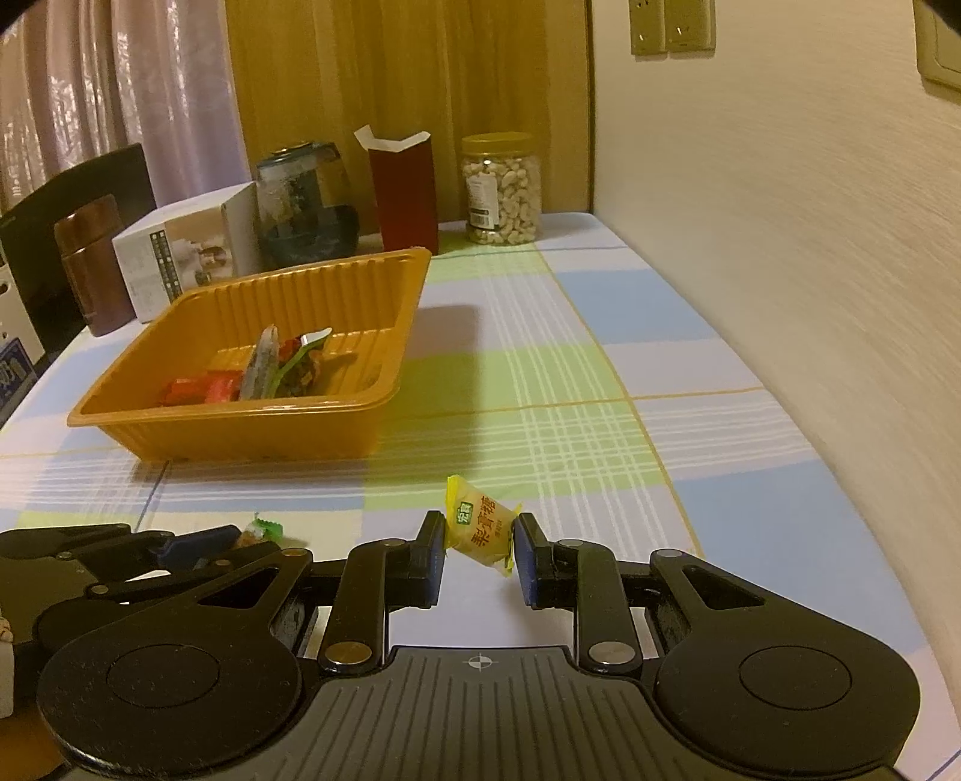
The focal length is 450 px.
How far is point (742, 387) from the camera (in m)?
0.298
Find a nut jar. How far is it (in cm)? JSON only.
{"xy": [502, 166], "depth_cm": 47.0}
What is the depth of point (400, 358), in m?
0.239
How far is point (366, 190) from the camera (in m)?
0.570
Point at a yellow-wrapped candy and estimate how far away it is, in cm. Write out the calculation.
Pixel: (478, 524)
Opposite edges: (465, 554), (491, 499)
Apparent size = sqrt((491 - 465)**2 + (554 - 499)**2) = 61 px
Physical size ~ 2.0 cm
Distance from the camera = focal length * physical size / apparent size = 450 * 2.0 / 61 = 14.8 cm
